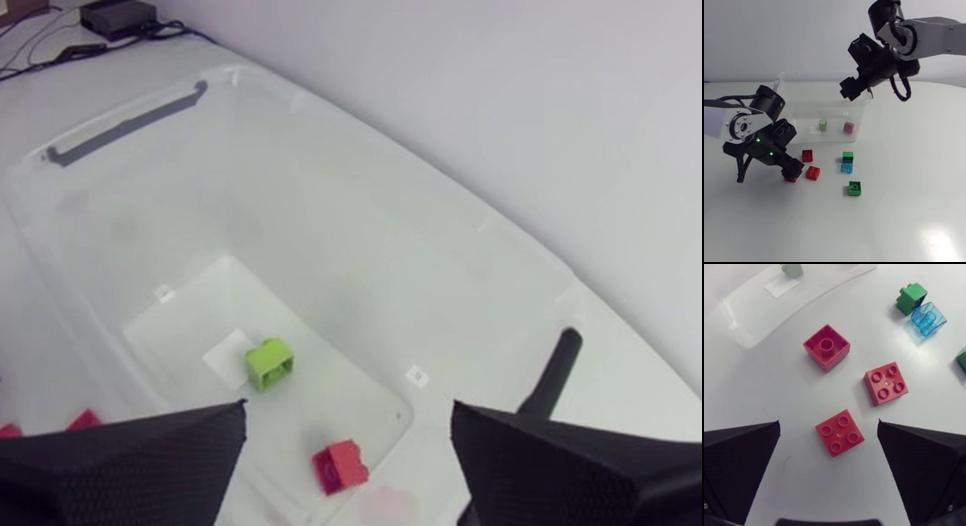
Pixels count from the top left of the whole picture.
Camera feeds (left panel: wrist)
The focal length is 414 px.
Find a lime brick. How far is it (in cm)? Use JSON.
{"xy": [269, 363], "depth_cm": 29.1}
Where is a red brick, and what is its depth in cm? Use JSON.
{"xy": [340, 465], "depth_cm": 25.3}
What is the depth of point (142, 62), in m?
0.580
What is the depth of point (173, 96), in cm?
23.2
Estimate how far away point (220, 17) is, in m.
0.612
